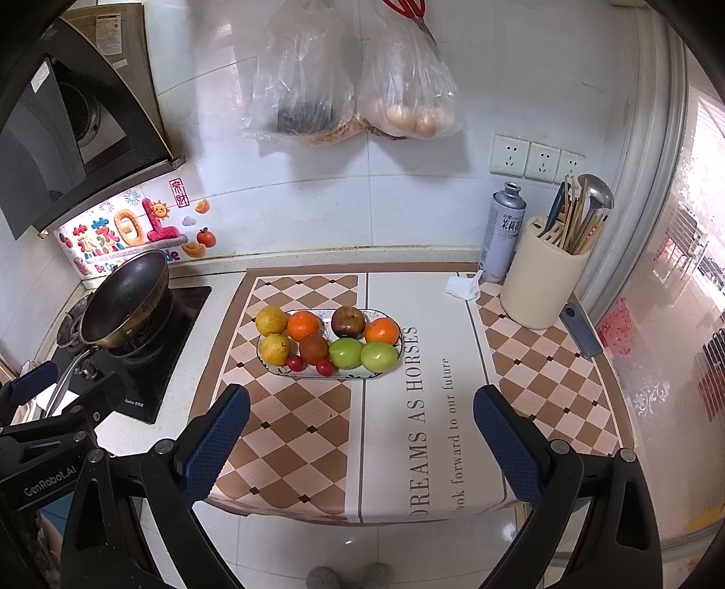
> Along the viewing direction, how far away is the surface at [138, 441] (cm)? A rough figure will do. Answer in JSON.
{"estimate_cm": 39}
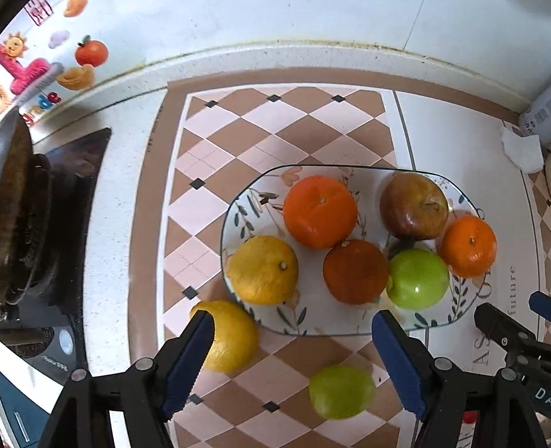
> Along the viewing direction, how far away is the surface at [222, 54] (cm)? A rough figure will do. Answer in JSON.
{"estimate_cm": 28}
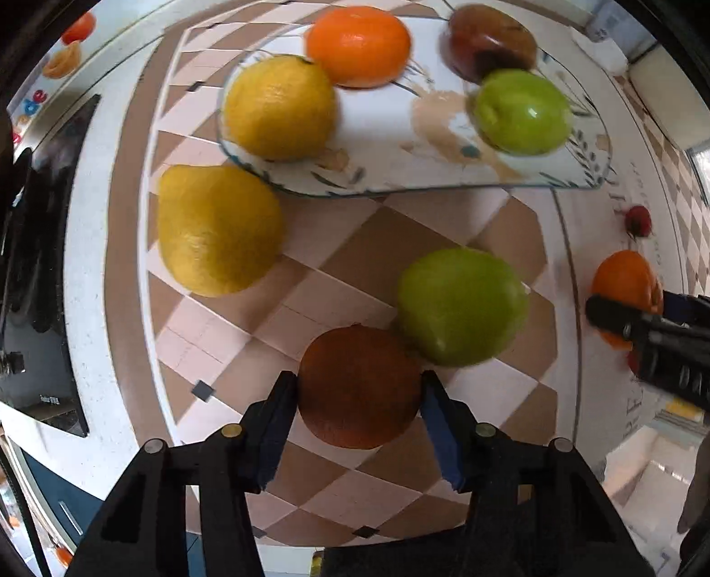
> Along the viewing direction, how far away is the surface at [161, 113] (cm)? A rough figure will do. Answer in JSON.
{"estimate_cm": 16}
